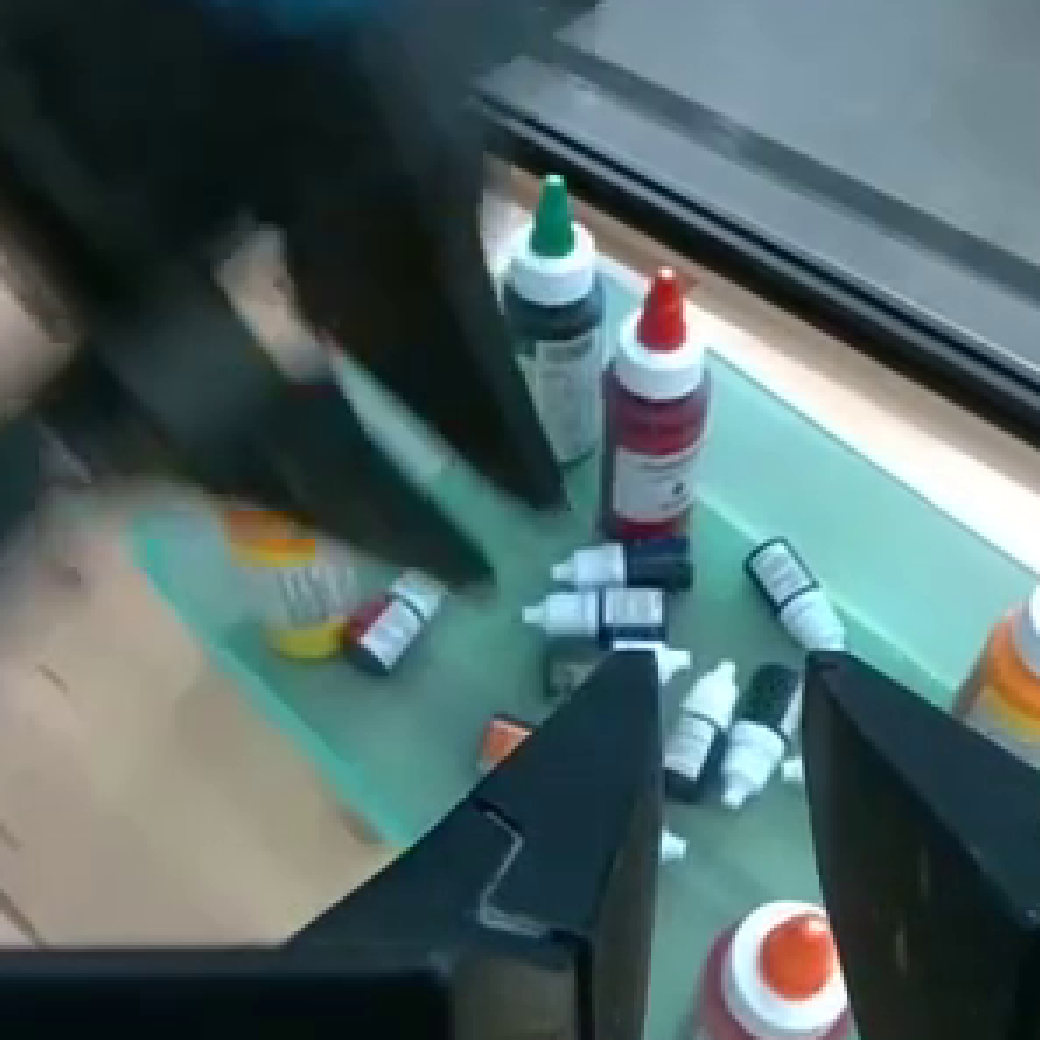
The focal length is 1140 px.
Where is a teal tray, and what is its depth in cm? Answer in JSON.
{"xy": [919, 579], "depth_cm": 42.2}
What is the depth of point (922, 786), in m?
0.08
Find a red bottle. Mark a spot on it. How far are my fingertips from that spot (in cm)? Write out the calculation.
Where the fingertips would meet: pixel (753, 715), depth ≈ 10.9 cm
Red bottle: pixel (656, 379), depth ≈ 34.9 cm
Forward = object depth - fingertip depth = 34.9 - 10.9 = 24.0 cm
Right of the fingertips ≈ -0.6 cm
Down from the fingertips ≈ -6.2 cm
Distance = √(forward² + right² + down²) = √(24.0² + (-0.6)² + (-6.2)²) = 24.8 cm
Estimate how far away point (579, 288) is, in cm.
37.4
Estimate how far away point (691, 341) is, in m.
0.35
